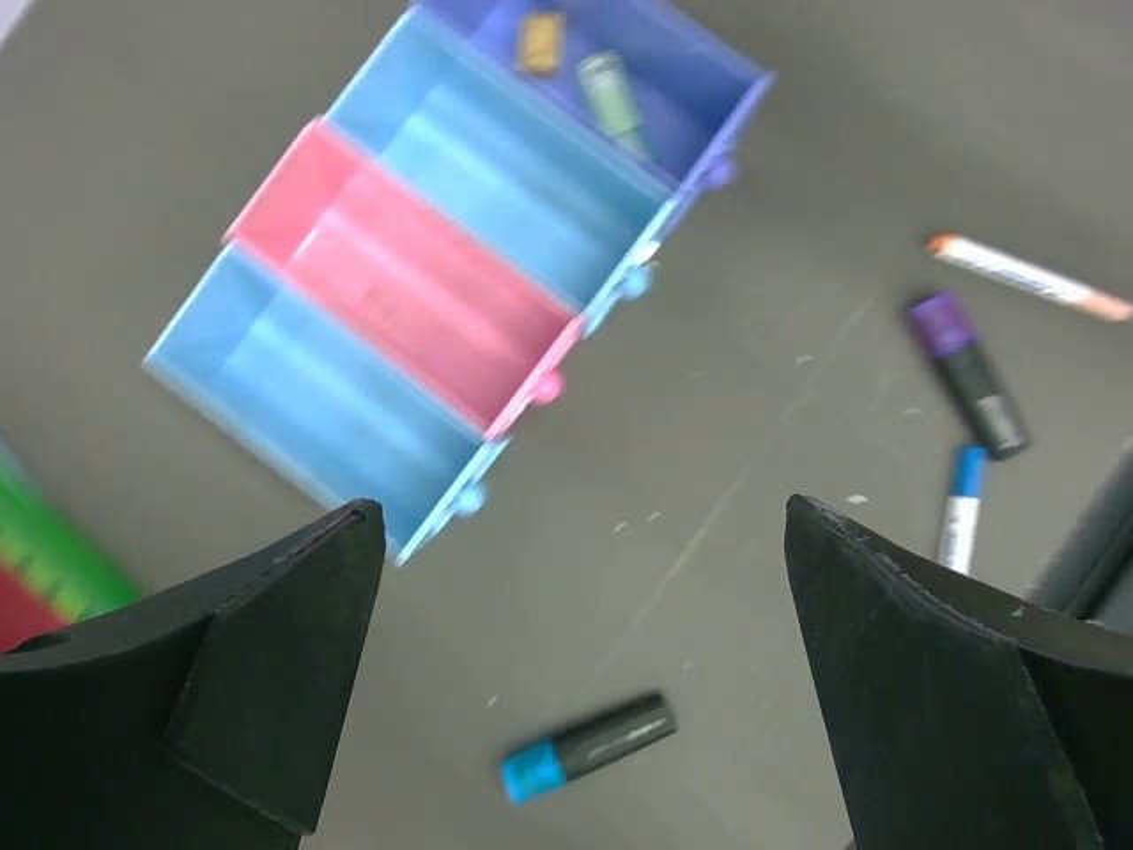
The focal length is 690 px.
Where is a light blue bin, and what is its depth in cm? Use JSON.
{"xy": [261, 362], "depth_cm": 41.4}
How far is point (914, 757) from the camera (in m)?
0.09
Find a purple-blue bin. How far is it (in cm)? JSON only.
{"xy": [698, 89], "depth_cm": 37.9}
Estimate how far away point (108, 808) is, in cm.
6.8
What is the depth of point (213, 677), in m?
0.08
